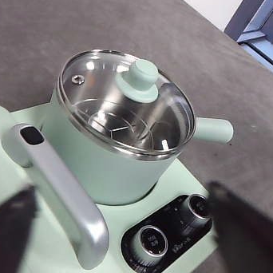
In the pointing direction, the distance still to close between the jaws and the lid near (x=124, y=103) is 0.250 meters.
